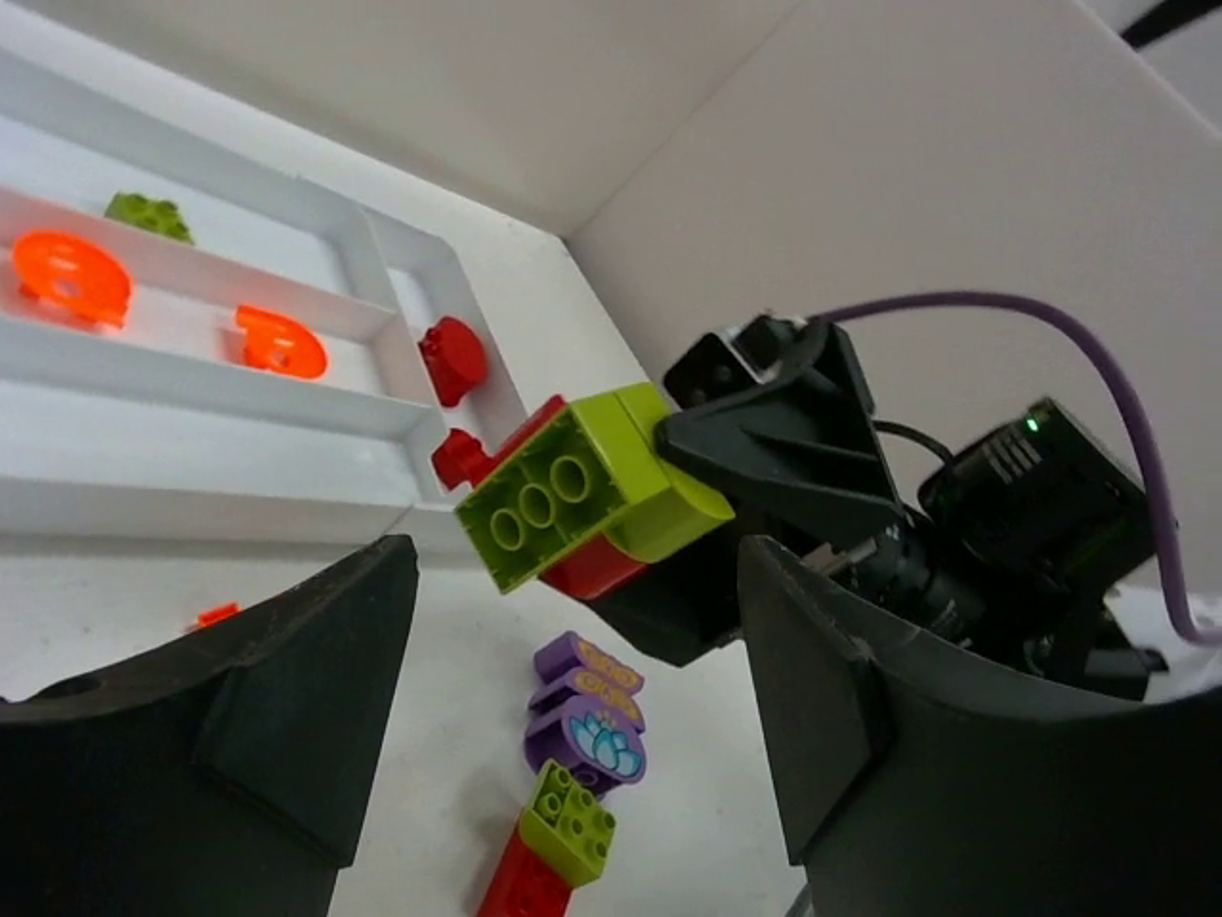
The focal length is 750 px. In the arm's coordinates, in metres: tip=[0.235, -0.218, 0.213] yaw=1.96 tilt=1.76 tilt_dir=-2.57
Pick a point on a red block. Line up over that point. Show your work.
Red block: at (524, 889)
Where the gripper would land: (158, 908)
Error right in the picture ≈ 0.135 m
Error up in the picture ≈ 0.043 m
Picture right, in the arm's axes = (cos(yaw), sin(yaw)) = (cos(1.96), sin(1.96)) = (-0.379, 0.925)
Picture up, in the arm's axes = (-sin(yaw), cos(yaw)) = (-0.925, -0.379)
Move = error right × picture right + error up × picture up = 0.135 × (-0.379, 0.925) + 0.043 × (-0.925, -0.379) = (-0.091, 0.109) m
New position = tip + move = (0.235, -0.218) + (-0.091, 0.109) = (0.144, -0.109) m
Length of the move = √((-0.091)² + 0.109²) = 0.142 m
Lined up already (within 0.02 m)? 0.142 ≥ 0.02, so no
